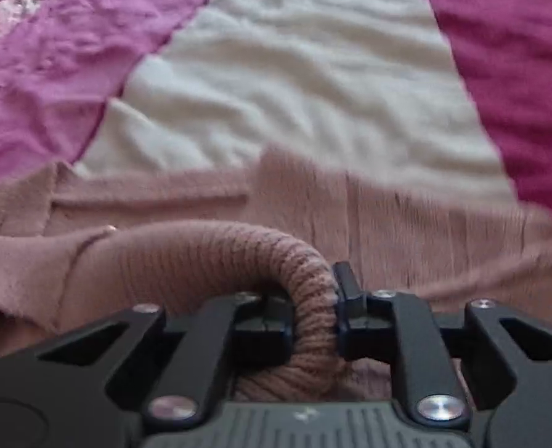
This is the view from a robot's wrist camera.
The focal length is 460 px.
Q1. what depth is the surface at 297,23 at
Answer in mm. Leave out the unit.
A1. 424

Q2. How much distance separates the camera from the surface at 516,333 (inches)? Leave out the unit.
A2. 3.1

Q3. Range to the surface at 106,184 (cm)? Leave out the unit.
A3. 27.2

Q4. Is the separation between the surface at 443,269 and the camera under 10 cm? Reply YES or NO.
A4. NO

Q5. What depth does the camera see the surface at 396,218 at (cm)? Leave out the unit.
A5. 20.5

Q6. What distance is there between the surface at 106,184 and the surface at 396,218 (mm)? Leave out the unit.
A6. 175

